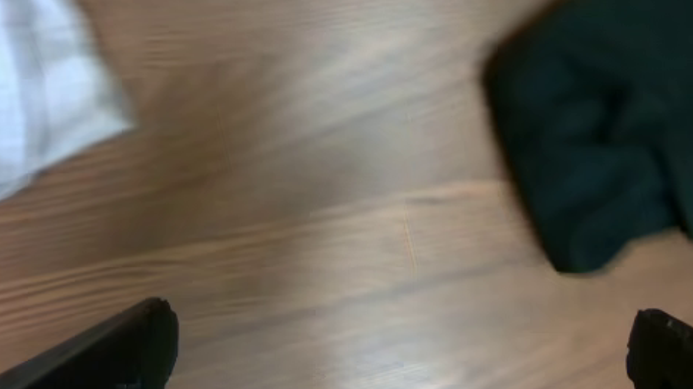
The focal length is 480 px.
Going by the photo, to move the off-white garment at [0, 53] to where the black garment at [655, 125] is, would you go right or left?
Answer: right
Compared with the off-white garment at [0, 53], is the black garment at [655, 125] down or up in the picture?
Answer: down
